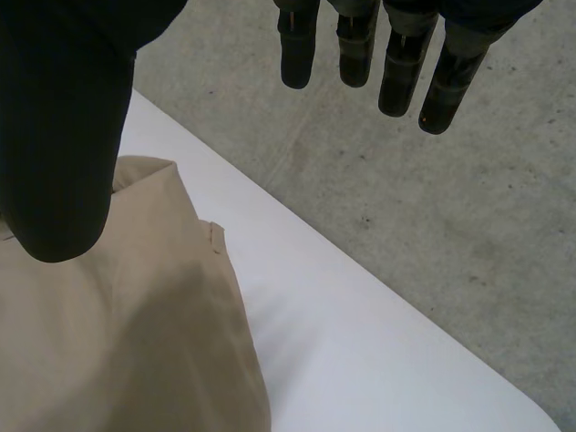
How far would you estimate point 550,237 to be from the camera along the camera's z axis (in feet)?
1.825

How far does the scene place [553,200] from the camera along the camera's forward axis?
0.546 metres

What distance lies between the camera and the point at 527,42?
526 mm

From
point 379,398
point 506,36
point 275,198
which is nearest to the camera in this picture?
point 379,398

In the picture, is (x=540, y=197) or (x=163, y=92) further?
(x=163, y=92)

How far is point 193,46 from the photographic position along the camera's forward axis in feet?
2.474

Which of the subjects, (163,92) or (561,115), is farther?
(163,92)

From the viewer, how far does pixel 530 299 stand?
58.1 centimetres

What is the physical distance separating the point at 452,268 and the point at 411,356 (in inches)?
7.68

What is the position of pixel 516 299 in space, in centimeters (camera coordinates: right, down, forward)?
(37.5, 13.7, 59.0)

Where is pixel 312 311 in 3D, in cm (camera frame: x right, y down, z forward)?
(3.1, 12.4, 47.0)

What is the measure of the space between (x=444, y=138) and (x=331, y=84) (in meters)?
0.220

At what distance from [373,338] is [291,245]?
19.7 centimetres

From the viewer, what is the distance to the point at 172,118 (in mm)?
803

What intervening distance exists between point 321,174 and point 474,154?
0.262 metres

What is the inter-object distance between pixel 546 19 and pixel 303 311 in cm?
53.8

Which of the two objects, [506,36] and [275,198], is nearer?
[506,36]

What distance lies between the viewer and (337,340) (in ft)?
1.457

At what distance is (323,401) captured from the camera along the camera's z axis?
34.9 centimetres

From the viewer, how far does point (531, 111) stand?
1.767 ft

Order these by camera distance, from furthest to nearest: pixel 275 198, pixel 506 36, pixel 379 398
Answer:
pixel 275 198 > pixel 506 36 > pixel 379 398

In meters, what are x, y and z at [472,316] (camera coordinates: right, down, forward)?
(0.319, 0.174, 0.621)

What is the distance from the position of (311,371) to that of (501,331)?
0.407 metres
